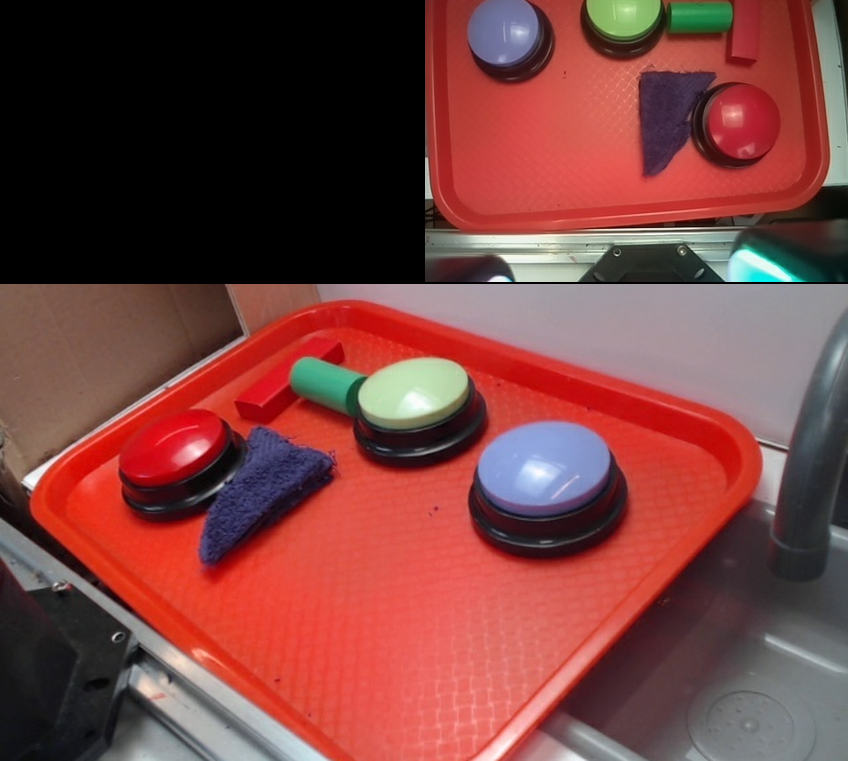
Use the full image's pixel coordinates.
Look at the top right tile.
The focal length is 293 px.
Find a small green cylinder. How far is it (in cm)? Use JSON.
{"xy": [699, 16], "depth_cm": 28.6}
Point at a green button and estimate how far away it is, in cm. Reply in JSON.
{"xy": [622, 6], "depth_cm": 27.6}
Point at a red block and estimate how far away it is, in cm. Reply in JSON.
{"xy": [745, 6], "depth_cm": 29.6}
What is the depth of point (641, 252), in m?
0.273
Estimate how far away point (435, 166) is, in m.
0.290
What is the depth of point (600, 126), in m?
0.306
